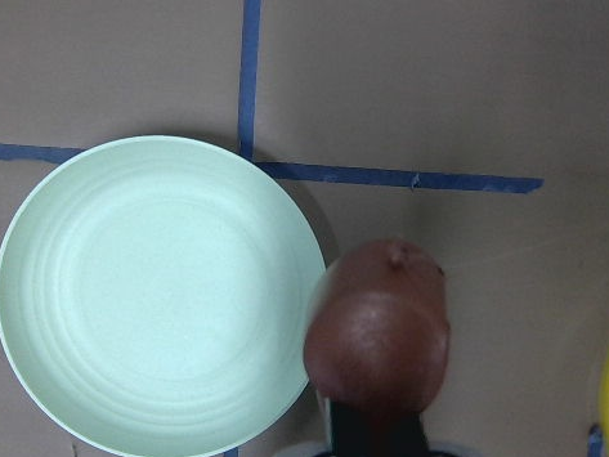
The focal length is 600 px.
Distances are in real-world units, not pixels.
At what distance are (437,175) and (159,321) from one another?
20.0 centimetres

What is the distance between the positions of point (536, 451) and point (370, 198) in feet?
0.669

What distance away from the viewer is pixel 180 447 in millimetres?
384

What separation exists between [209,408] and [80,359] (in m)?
0.088

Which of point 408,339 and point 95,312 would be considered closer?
point 408,339

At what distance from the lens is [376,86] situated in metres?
0.365

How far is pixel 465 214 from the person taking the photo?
1.232 ft

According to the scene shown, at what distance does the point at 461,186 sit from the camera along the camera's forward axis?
0.373 m

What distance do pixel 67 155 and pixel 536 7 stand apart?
30.3 cm

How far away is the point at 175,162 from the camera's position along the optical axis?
363mm

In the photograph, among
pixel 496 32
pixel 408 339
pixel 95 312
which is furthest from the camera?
pixel 95 312

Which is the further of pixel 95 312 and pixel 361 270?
pixel 95 312

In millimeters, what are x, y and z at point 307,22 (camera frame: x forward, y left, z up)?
(360, -2, 126)

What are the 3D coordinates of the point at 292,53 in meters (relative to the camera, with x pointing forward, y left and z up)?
(0.363, 0.007, 0.107)

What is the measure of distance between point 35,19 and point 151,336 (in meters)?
0.209

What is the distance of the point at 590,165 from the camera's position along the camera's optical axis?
0.369 metres

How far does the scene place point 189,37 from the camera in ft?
1.193

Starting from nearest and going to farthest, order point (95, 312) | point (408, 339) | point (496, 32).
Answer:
point (408, 339), point (496, 32), point (95, 312)

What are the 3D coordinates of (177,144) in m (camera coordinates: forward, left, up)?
(0.350, 0.074, 0.049)

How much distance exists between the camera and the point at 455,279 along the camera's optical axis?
1.255 feet

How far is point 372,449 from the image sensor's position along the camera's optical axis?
145mm

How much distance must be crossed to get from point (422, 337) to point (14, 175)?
31.7cm

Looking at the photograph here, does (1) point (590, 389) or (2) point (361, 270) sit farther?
(1) point (590, 389)
